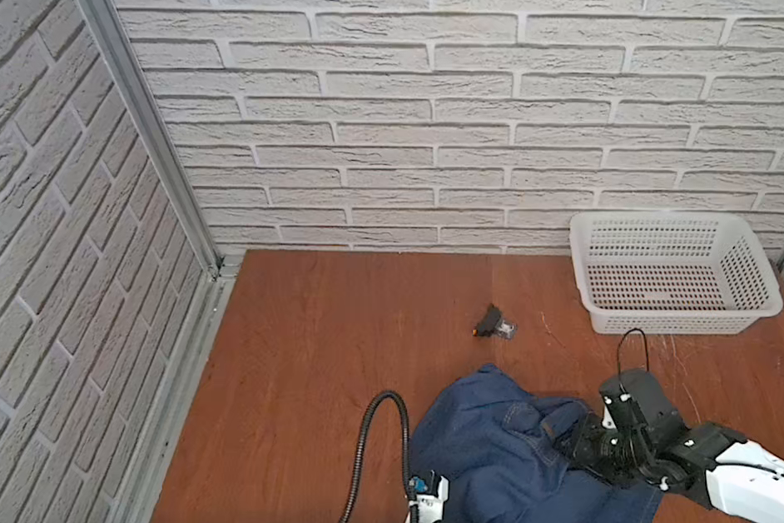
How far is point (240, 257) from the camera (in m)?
1.254
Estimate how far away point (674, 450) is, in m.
0.627
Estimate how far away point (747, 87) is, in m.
1.002
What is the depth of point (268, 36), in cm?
92.7
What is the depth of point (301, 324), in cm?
114.6
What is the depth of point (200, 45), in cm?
93.2
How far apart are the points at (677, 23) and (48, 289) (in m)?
0.964
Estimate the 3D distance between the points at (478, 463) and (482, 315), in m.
0.365
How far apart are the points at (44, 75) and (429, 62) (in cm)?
52.7
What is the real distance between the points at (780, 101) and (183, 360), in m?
1.159
